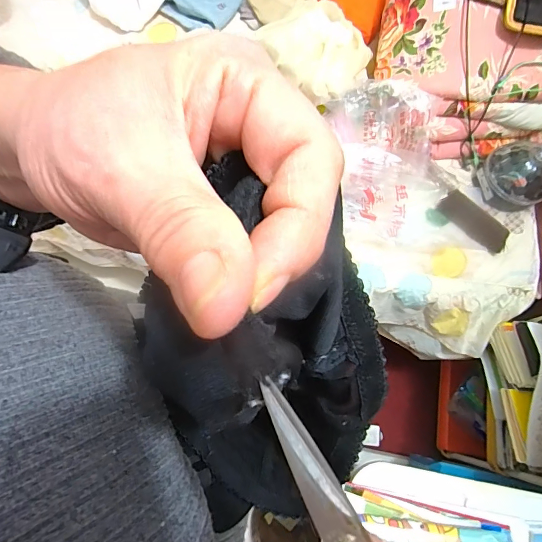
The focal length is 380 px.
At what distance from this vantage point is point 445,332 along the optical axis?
1008 mm

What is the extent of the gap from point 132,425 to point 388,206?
2.781 feet

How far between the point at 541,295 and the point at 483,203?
276 mm

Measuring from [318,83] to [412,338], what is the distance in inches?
29.57

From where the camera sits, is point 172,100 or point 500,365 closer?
point 172,100

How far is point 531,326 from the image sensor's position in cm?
85.1

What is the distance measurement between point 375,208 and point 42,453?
2.854 feet

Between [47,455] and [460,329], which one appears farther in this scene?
[460,329]

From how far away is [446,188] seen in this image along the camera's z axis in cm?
95.6

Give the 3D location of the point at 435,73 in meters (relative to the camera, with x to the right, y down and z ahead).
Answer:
(0.413, -0.497, 0.942)

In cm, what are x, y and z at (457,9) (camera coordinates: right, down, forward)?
(47.7, -66.9, 95.7)

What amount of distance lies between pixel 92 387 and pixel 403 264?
2.808 ft

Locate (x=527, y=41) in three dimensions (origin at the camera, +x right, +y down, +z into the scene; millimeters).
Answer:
(621, -555, 907)

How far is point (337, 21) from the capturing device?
1.032 metres

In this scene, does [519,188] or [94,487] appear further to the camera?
[519,188]

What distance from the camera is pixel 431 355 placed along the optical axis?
1.084 meters

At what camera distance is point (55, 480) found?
0.464 ft

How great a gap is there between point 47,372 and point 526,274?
1.081 metres

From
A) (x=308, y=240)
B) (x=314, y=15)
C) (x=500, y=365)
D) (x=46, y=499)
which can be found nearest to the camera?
(x=308, y=240)

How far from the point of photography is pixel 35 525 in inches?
5.20

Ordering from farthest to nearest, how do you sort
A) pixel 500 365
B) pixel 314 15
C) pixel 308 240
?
pixel 314 15
pixel 500 365
pixel 308 240

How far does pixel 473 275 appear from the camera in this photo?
93.1cm

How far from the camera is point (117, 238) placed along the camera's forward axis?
0.465 ft
